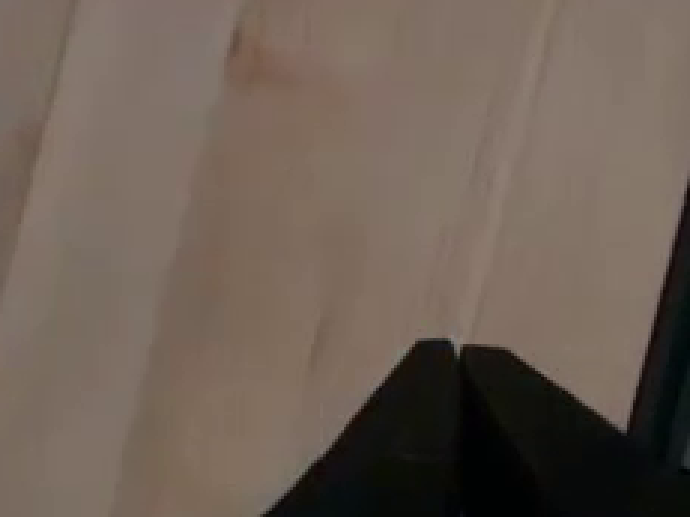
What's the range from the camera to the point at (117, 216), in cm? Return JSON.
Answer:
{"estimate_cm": 29.0}
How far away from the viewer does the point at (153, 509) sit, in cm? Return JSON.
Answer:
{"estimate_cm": 29.6}
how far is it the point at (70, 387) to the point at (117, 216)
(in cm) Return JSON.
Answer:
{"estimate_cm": 5.3}
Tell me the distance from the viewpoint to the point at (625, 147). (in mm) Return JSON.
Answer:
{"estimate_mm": 303}
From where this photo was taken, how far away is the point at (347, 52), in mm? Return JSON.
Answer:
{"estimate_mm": 293}
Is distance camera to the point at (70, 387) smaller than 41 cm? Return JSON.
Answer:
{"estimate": true}
